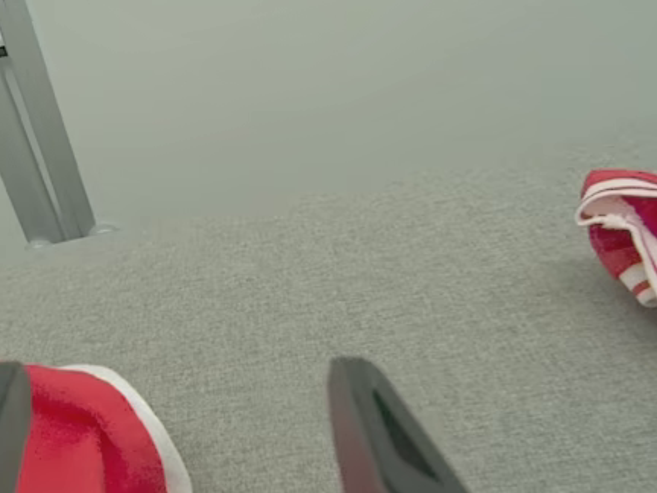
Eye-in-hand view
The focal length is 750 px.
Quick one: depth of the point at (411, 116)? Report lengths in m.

0.75 meters

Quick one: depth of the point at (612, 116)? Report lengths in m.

0.78 meters

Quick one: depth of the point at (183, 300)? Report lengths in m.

0.34 meters

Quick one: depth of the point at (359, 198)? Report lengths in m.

0.43 meters

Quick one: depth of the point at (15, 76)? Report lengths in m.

0.67 meters

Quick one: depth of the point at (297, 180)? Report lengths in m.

0.76 meters

